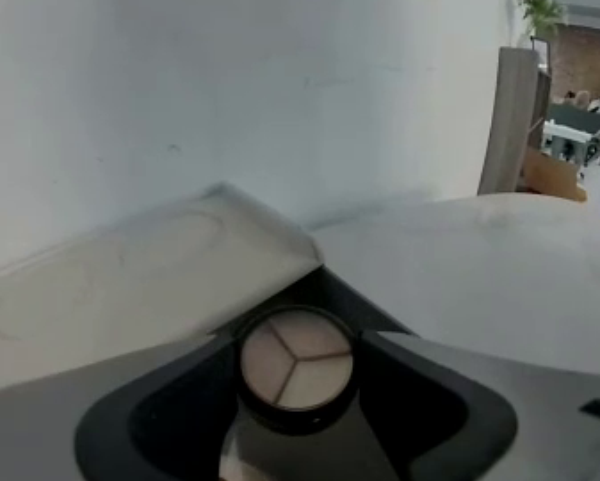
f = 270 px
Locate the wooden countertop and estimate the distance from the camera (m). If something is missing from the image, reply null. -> null
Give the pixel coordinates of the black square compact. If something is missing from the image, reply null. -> null
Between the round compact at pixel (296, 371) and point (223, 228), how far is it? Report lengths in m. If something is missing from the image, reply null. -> 0.13
